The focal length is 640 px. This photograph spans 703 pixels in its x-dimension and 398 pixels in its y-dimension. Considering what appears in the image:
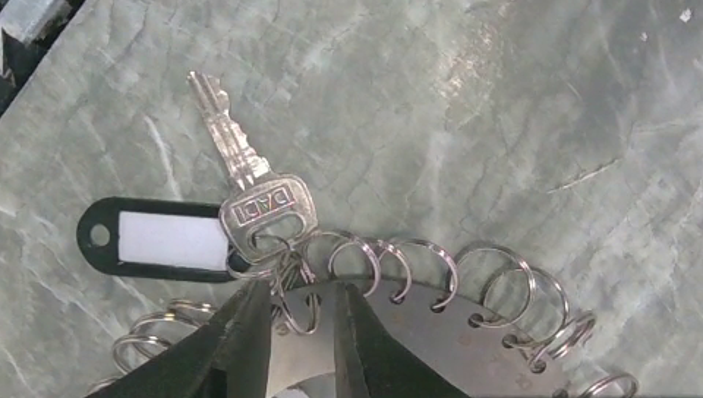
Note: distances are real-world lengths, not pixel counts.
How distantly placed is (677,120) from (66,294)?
0.570 ft

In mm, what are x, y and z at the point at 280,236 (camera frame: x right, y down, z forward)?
(-20, 10, 175)

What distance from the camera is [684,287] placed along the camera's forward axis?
7.17 inches

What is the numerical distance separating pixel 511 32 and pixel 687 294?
0.295 feet

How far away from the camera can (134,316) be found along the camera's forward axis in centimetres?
17.9

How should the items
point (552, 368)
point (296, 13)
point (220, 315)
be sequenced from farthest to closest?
point (552, 368)
point (296, 13)
point (220, 315)

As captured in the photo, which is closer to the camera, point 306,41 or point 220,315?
point 220,315

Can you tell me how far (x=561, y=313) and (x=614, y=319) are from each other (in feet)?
0.051

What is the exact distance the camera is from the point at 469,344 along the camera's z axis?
182 millimetres

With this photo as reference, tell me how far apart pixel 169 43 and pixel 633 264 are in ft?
0.457

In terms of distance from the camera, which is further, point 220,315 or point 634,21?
point 634,21

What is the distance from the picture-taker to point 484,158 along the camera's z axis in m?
0.172

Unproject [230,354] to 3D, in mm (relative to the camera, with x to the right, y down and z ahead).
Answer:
(-19, 24, 96)

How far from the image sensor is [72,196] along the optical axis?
0.559ft

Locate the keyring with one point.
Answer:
[484,322]

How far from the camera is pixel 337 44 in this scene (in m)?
0.164

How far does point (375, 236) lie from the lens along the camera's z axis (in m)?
0.176

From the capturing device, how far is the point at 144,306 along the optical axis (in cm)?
17.8
